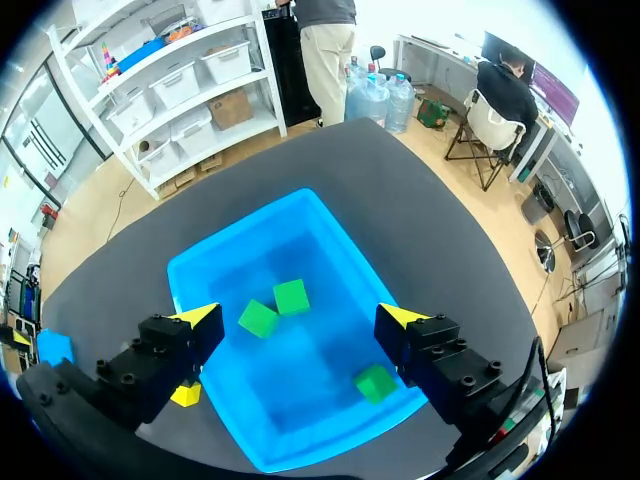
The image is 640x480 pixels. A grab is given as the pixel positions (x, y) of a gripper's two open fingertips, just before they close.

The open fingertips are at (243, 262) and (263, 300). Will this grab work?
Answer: No

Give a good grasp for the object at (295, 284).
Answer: [[267, 292], [291, 329]]

